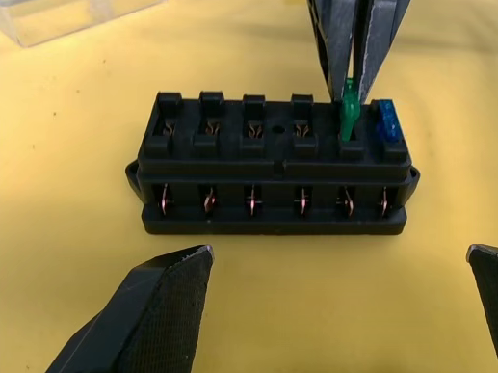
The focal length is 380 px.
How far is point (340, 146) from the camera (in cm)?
12.3
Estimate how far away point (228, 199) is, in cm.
13.1
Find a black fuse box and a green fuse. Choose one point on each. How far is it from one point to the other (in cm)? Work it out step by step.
Black fuse box: at (250, 166), depth ~ 12.3 cm
Green fuse: at (351, 107), depth ~ 12.5 cm
Difference in the image plane ~ 3.8 cm
Depth difference = 12.5 - 12.3 = 0.2 cm
Distance = sqrt(difference in the image plane**2 + depth difference**2) = sqrt(3.8**2 + 0.2**2) = 3.8 cm
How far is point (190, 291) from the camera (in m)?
0.086
